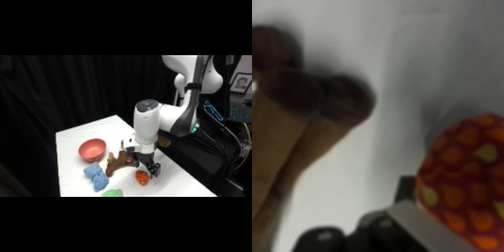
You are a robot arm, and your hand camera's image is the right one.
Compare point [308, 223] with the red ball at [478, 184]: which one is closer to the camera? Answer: Going with the red ball at [478, 184].
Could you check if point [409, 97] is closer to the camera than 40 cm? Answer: yes
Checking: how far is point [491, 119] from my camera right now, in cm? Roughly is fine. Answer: It's about 17 cm away.
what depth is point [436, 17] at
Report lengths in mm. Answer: 179 mm.
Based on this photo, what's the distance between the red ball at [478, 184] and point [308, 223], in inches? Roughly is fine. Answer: Close to 5 in.
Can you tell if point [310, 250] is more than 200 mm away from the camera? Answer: no
